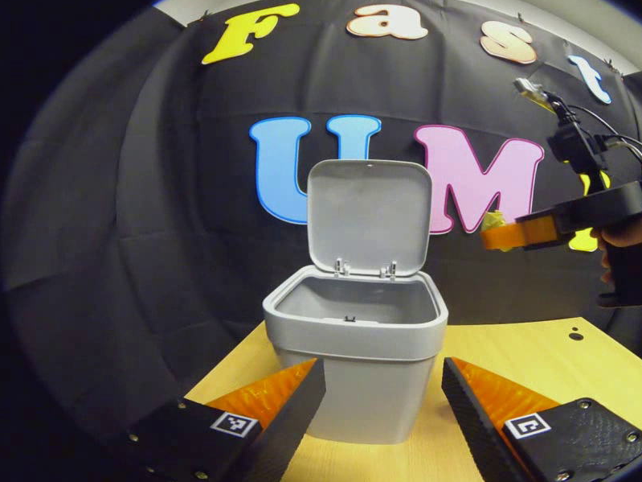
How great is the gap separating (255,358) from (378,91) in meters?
0.806

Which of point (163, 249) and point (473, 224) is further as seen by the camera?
point (163, 249)

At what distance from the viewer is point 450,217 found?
0.575 m

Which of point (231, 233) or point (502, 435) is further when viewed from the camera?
point (231, 233)

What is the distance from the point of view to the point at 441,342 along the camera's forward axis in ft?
0.738

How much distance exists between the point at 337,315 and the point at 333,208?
22.5cm

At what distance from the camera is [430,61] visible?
487mm

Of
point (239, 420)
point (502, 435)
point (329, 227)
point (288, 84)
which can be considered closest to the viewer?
point (502, 435)

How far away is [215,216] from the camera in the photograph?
2.376 feet

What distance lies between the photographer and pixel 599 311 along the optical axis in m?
0.475

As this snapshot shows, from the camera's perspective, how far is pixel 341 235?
41.5cm

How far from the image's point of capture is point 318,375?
0.139m

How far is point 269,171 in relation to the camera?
0.638m

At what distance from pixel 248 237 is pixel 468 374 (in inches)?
26.88

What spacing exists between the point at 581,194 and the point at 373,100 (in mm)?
665

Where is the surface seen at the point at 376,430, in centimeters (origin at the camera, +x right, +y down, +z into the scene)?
(5.8, 30.8, 27.0)

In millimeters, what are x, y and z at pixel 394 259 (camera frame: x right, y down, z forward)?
(119, 34, 406)

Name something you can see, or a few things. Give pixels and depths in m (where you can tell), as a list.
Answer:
- wooden table (592,366)
- grey desktop bin (356,353): 0.231 m
